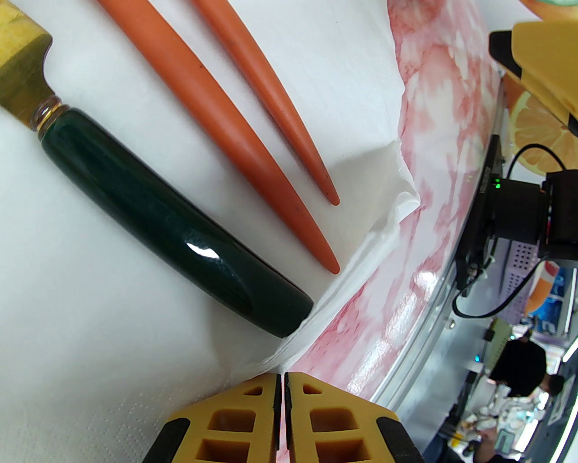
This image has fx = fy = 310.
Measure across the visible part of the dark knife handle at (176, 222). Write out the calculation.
Physical span ≈ 1.2 cm
Edges: (153, 251), (192, 204)
Apparent span = √((192 − 153)² + (251 − 204)²) = 61 px
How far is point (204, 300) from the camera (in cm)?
7.0
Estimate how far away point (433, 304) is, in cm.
19.5
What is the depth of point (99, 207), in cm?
5.0
